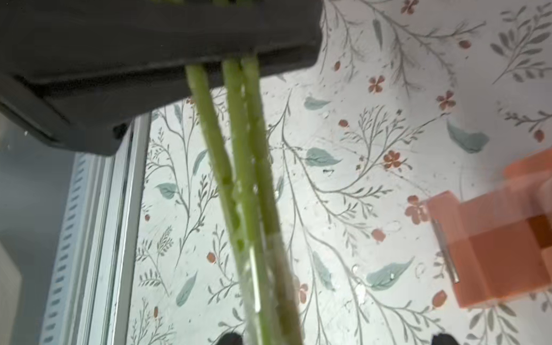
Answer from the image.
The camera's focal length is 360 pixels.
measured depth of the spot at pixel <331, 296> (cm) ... 23
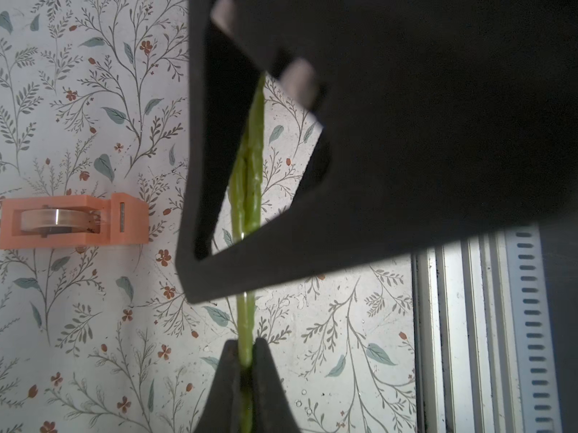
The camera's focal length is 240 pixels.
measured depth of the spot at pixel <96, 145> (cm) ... 25
